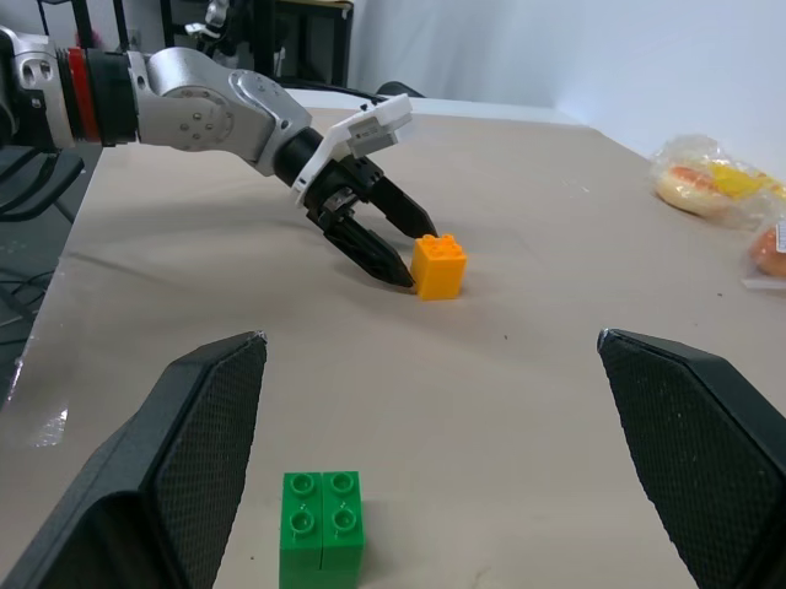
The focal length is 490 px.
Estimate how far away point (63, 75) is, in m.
0.280
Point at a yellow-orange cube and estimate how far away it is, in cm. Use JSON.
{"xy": [437, 257], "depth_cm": 34.3}
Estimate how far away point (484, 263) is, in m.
0.413
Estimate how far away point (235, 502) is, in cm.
8.2
